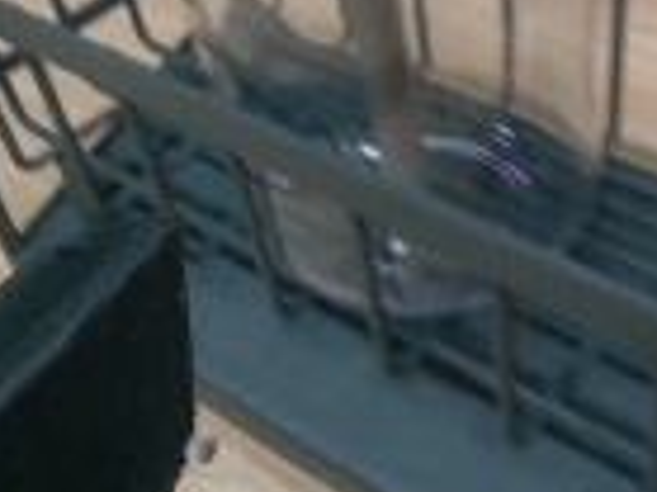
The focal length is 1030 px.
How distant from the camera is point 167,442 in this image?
0.09 metres

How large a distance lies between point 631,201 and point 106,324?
17.0cm

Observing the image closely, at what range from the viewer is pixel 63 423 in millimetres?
75

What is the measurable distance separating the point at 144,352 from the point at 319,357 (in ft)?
0.48

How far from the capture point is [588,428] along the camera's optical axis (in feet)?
0.66

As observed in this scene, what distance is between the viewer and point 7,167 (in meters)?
0.32

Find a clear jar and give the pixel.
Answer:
(441,144)

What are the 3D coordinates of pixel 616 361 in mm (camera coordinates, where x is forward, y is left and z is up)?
(208, -60, -24)

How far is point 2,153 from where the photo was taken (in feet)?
1.08

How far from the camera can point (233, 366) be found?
239 mm

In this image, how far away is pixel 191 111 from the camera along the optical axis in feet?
0.58

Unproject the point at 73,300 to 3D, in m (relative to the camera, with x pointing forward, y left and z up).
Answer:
(0.080, 0.018, -0.004)

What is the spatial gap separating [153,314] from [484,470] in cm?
13.3

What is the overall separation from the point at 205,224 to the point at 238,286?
0.02 meters

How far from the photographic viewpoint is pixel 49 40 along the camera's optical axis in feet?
0.63
